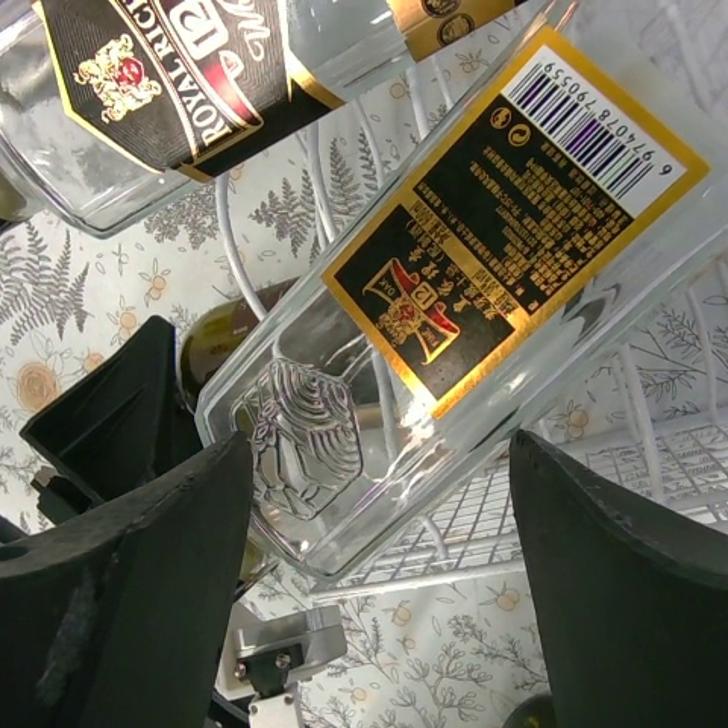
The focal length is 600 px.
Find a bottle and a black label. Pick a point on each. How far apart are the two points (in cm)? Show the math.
Bottle: at (114, 105), depth ≈ 15.8 cm
Black label: at (185, 82), depth ≈ 15.3 cm
Offset across the image ≈ 2.1 cm
Depth offset = 15.8 − 15.3 = 0.5 cm
Total distance = √(offset across the image² + depth offset²) = √(2.1² + 0.5²) = 2.2 cm
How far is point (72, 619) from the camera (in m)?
0.064
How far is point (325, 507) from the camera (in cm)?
16.3
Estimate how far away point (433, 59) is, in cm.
32.1
